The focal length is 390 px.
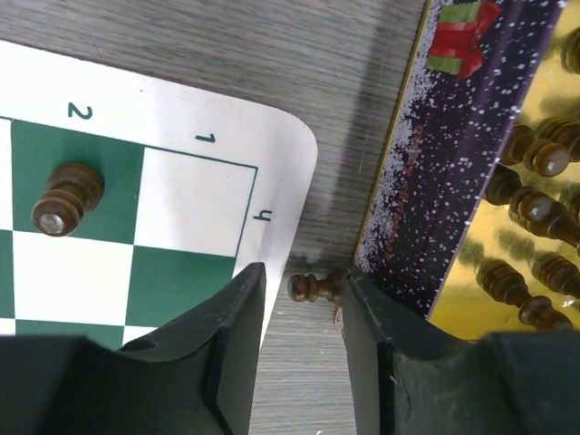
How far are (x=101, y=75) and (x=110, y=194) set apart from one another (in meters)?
0.04

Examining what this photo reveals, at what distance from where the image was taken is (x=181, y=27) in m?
0.12

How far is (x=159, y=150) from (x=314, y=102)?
54mm

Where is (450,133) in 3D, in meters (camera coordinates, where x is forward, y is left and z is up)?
(0.091, -0.038, 0.020)

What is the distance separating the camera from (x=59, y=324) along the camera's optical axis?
0.497ft

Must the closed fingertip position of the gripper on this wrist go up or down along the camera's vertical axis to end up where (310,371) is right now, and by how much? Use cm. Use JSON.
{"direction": "down", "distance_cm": 5.6}

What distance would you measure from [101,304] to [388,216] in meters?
0.11

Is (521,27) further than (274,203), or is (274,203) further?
(274,203)

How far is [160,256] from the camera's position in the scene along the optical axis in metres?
0.15

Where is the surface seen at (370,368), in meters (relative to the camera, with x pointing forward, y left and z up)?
(0.078, -0.016, -0.031)

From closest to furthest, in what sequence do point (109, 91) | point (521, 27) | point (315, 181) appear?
point (521, 27), point (109, 91), point (315, 181)

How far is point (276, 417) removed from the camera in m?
0.20

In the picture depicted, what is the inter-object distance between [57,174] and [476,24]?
0.12 metres

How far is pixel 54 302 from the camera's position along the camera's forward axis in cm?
14.7

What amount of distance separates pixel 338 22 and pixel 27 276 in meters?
0.14

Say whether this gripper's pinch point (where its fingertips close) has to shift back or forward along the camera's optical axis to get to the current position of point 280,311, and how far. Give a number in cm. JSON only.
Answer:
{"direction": "forward", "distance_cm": 2.1}

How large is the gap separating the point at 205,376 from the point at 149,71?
0.09 meters

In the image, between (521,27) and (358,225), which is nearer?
(521,27)

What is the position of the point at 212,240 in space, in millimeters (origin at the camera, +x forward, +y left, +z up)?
(148, 29, -9)

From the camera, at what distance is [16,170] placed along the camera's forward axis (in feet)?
0.41

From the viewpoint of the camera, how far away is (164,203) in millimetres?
138

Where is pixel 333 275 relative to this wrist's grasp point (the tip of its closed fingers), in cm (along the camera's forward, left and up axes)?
(1.6, -1.4, -0.4)

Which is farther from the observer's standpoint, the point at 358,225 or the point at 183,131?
the point at 358,225

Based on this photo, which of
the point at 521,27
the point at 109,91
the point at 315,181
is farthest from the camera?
the point at 315,181

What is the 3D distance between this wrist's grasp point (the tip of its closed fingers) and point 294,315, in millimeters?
34

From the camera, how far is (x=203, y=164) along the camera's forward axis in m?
0.14

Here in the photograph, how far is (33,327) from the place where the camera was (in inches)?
5.89
